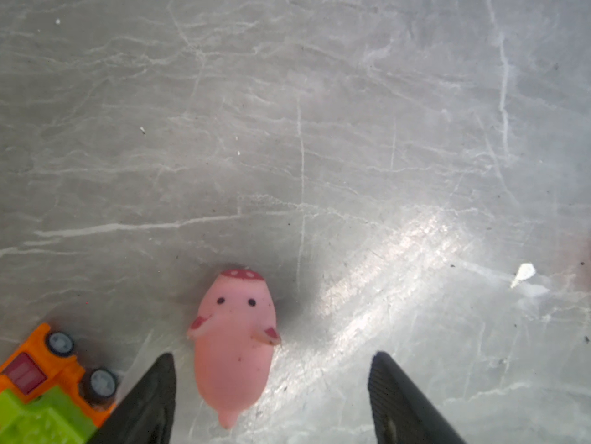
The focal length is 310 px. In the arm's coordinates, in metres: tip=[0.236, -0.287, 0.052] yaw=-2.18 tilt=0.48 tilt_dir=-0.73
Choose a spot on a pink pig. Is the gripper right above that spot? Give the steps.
Pink pig: at (234, 344)
Where the gripper would land: (269, 349)
Offset right in the picture ~ -0.013 m
Offset up in the picture ~ 0.002 m
Picture right, in the arm's axes = (cos(yaw), sin(yaw)) = (cos(-2.18), sin(-2.18)) = (-0.572, -0.820)
Picture up, in the arm's axes = (-sin(yaw), cos(yaw)) = (0.820, -0.572)
Move = offset right * picture right + offset up * picture up = -0.013 * (-0.572, -0.820) + 0.002 * (0.820, -0.572) = (0.009, 0.010) m
Goal = tip + move = (0.236, -0.287) + (0.009, 0.010) = (0.245, -0.277) m
Length of the move = sqrt(0.009**2 + 0.010**2) = 0.013 m
Lined up (within 0.02 m)? 0.013 < 0.02, so yes
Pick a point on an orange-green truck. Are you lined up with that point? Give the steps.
Orange-green truck: at (33, 405)
Where the gripper would land: (269, 349)
Offset right in the picture ~ -0.077 m
Offset up in the picture ~ -0.014 m
Picture right, in the arm's axes = (cos(yaw), sin(yaw)) = (cos(-2.18), sin(-2.18)) = (-0.572, -0.820)
Picture up, in the arm's axes = (-sin(yaw), cos(yaw)) = (0.820, -0.572)
Move = offset right * picture right + offset up * picture up = -0.077 * (-0.572, -0.820) + (-0.014) * (0.820, -0.572) = (0.033, 0.071) m
Goal = tip + move = (0.236, -0.287) + (0.033, 0.071) = (0.269, -0.216) m
Length of the move = sqrt(0.033**2 + 0.071**2) = 0.078 m
Lined up (within 0.02 m)? 0.078 >= 0.02, so no
